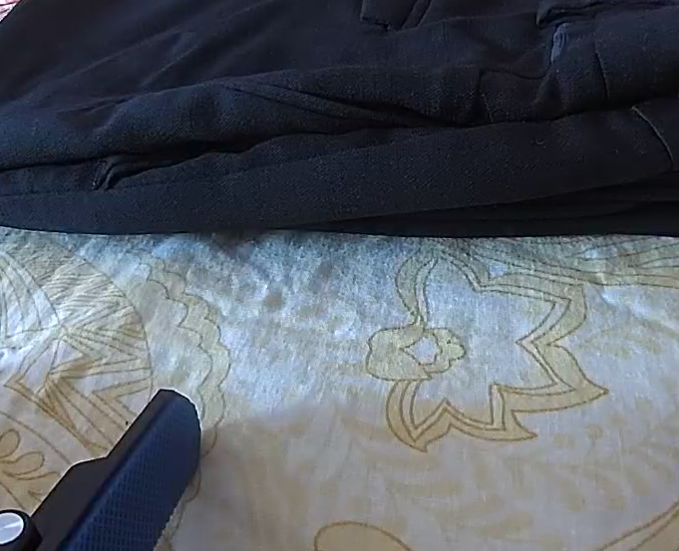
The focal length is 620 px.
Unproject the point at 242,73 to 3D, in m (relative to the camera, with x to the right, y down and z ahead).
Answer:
(-0.035, -0.068, 0.201)

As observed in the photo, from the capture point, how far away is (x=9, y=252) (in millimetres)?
181

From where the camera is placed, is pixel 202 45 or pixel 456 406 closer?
pixel 456 406

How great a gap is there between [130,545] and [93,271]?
0.10 meters

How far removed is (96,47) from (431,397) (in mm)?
210

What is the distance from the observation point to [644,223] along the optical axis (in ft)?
0.47

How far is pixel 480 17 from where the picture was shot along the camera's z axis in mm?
190

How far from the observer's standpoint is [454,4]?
0.675 ft

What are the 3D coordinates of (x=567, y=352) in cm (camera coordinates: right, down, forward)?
(4.8, 1.7, 12.6)

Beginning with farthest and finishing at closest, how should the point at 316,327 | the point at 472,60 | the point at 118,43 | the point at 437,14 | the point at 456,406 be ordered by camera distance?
the point at 118,43 → the point at 437,14 → the point at 472,60 → the point at 316,327 → the point at 456,406

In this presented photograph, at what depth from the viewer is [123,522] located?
0.282ft

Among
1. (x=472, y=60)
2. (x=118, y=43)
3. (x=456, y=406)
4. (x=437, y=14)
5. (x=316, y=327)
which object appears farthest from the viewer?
(x=118, y=43)

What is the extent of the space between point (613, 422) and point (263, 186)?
0.311ft

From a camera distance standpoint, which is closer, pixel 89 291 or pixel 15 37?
pixel 89 291

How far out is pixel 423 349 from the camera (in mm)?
133

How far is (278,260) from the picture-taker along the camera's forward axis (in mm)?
160

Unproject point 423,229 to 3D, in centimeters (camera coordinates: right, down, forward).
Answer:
(2.1, -1.2, 15.6)

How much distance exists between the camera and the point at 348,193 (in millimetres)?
141

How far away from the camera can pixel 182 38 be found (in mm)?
225

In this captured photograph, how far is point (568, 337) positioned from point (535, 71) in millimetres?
69

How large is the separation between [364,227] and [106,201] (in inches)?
2.80

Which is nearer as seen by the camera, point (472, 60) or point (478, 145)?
point (478, 145)

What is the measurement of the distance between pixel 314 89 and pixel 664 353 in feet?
0.33
